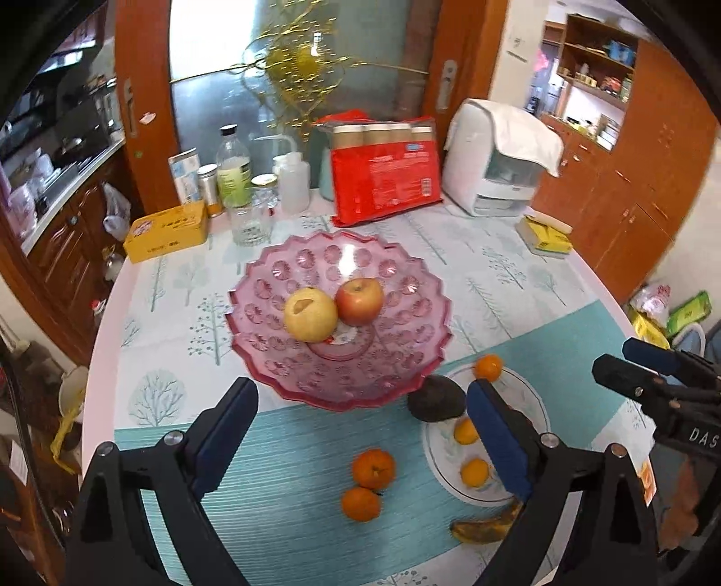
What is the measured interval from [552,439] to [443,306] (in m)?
0.284

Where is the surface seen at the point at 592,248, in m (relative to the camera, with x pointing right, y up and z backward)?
(1.686, 0.411, -1.440)

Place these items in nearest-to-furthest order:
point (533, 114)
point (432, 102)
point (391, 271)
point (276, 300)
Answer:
1. point (276, 300)
2. point (391, 271)
3. point (432, 102)
4. point (533, 114)

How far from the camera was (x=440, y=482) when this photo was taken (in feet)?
0.860

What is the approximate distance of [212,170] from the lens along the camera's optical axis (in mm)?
466

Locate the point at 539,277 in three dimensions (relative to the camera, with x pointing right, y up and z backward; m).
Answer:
(0.402, 0.062, -0.521)

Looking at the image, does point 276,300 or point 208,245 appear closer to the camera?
point 276,300

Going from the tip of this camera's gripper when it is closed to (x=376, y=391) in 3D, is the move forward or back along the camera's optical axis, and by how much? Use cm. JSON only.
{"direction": "forward", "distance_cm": 14.2}

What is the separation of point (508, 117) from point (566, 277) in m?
0.401

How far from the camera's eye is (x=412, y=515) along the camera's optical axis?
23.6cm

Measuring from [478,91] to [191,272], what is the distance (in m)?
0.802

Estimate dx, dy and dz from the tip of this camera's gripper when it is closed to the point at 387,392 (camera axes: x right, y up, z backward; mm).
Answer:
(28, -51, -133)

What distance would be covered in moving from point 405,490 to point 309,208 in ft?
1.816

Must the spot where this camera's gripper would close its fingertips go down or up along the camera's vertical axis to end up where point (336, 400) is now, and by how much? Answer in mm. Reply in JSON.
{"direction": "down", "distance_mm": 56}

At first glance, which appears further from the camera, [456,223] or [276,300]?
[456,223]

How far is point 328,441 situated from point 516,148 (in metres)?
0.651

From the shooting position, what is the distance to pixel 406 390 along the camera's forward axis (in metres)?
0.267

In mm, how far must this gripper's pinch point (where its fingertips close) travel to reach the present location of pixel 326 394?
151

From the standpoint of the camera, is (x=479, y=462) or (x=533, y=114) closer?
(x=479, y=462)

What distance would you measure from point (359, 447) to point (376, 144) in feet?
1.647

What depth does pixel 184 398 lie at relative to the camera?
29.1 cm

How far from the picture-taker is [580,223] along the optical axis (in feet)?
4.907

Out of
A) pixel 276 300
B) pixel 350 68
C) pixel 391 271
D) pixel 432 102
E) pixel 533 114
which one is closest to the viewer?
pixel 276 300

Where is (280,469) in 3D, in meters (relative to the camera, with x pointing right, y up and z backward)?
(-0.086, -0.181, -0.258)

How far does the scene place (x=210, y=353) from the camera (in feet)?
1.108

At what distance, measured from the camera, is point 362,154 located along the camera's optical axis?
1.505ft

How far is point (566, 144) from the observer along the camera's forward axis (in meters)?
1.377
